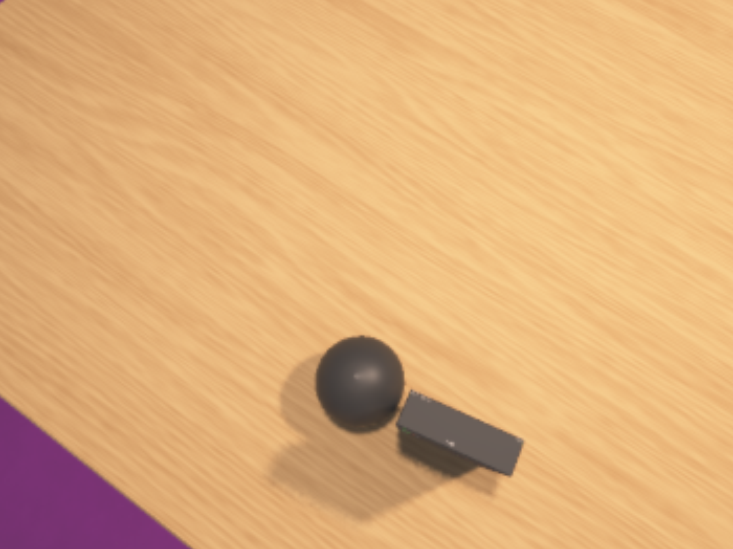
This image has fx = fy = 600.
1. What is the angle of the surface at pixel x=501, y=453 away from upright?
approx. 90 degrees
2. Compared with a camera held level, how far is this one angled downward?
approx. 74 degrees
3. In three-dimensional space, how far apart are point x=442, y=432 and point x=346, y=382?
approx. 86 millimetres
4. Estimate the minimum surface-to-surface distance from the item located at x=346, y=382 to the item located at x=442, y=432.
approx. 5 millimetres
